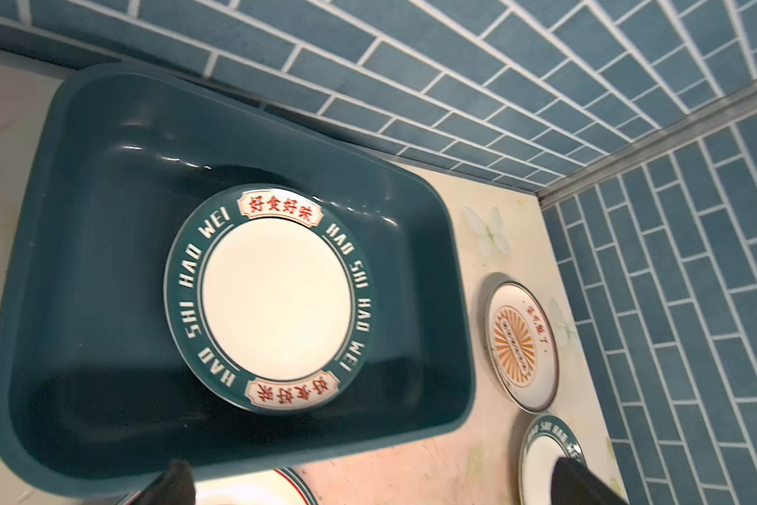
Operator: In the frame, which way do you look from the dark teal rectangular plastic bin seen at (98,405) to find the plate seen at (267,274): down or up?
Robot: up
Operator: Relative position in the image: is the plate seen at (267,274) right or left of the dark teal rectangular plastic bin seen at (98,405)?
Robot: right
